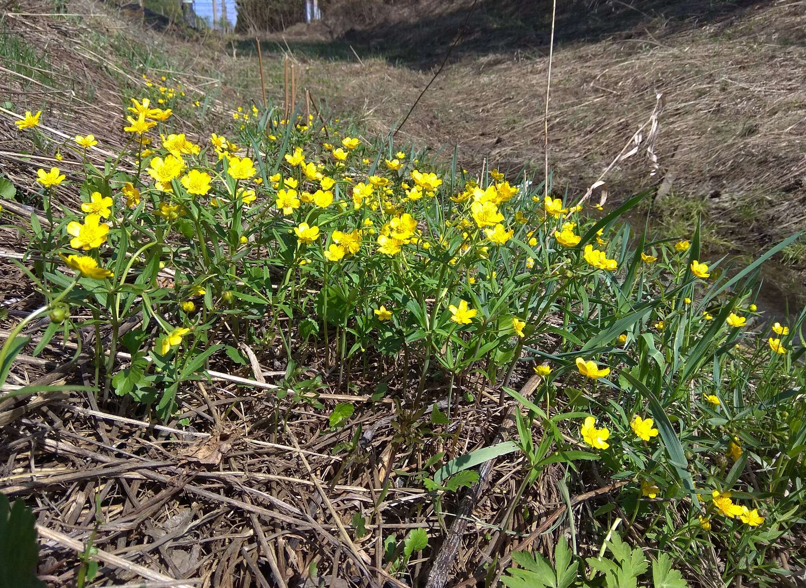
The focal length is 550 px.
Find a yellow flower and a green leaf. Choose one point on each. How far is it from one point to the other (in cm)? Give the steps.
Yellow flower: at (86, 266), depth ≈ 26.3 cm
Green leaf: at (474, 459), depth ≈ 32.0 cm
Difference across the image ≈ 22.2 cm
Depth difference = 32.0 - 26.3 = 5.7 cm
Straight-line distance = √(difference across the image² + depth difference²) = √(22.2² + 5.7²) = 22.9 cm
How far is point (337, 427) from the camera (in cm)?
35.3
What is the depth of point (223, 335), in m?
0.390
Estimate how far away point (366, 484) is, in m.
0.333
